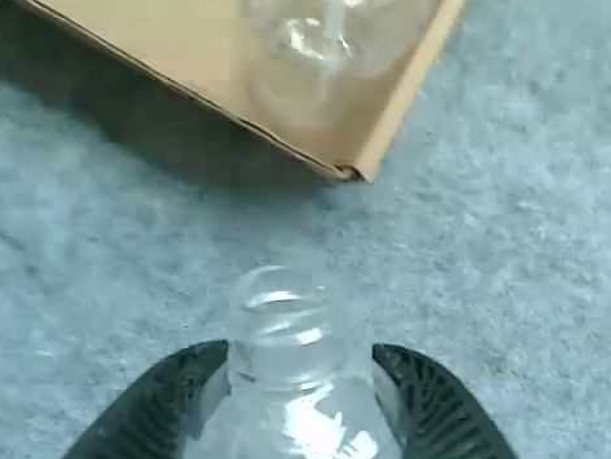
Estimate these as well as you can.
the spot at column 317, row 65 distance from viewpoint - 0.195m.
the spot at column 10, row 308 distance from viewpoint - 0.193m.
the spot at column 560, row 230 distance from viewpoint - 0.207m.
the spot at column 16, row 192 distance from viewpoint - 0.191m.
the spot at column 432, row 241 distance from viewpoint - 0.204m.
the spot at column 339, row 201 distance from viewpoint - 0.200m.
